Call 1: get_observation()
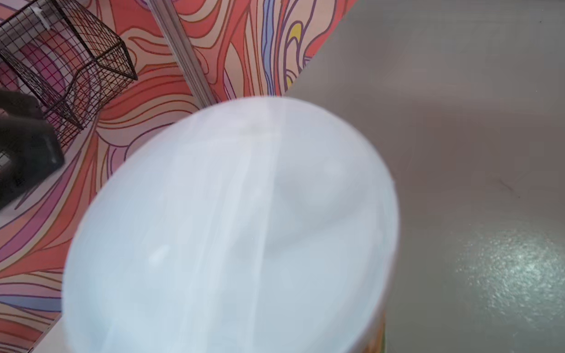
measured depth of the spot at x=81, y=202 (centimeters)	64.6
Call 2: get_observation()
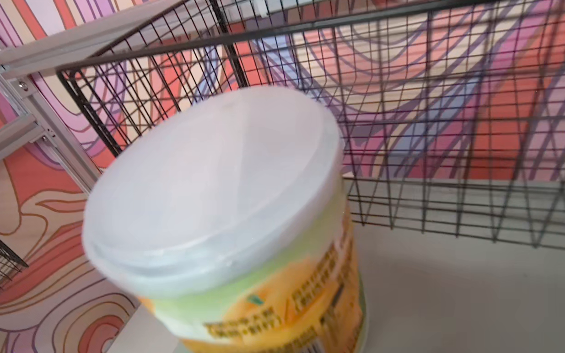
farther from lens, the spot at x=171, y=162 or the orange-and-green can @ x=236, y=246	spot at x=171, y=162
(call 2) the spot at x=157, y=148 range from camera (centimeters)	9.9
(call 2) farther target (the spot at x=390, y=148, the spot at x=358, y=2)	spot at x=390, y=148
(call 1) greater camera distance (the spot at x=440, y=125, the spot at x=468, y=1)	spot at x=468, y=1
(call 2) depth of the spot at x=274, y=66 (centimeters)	33.8
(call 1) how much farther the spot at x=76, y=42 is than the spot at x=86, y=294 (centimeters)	50.3
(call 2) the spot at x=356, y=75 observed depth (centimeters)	30.9
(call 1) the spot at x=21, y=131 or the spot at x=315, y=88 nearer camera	spot at x=21, y=131
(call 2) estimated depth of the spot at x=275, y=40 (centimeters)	31.7
